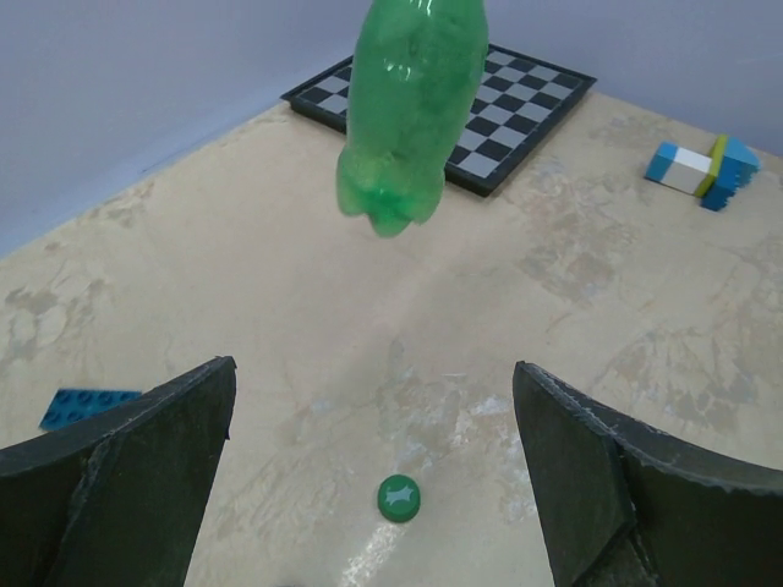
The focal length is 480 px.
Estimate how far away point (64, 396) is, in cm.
35.2
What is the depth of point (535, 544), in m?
0.316
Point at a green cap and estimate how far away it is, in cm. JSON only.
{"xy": [398, 492], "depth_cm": 32.4}
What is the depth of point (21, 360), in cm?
39.3
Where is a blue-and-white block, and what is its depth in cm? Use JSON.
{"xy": [678, 168], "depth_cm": 53.9}
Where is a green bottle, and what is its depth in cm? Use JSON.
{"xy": [420, 55], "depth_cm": 19.0}
